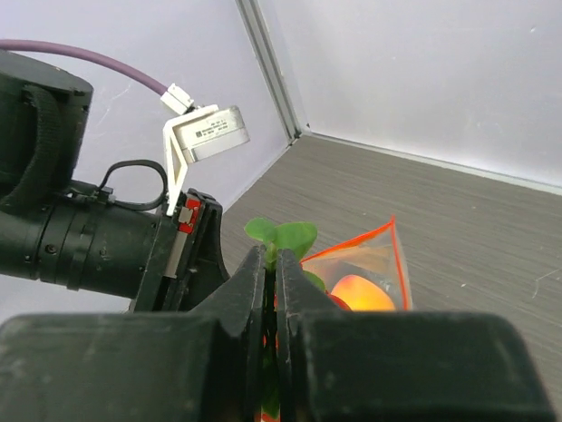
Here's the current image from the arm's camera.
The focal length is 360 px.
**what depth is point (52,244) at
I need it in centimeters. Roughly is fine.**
19 cm.

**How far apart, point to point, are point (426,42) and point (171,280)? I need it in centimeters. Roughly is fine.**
53 cm.

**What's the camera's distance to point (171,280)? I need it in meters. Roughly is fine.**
0.22 m.

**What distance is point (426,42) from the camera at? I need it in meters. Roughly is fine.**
0.55 m.

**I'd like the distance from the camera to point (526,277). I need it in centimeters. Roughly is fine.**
47 cm.

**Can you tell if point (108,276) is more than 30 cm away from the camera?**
No.

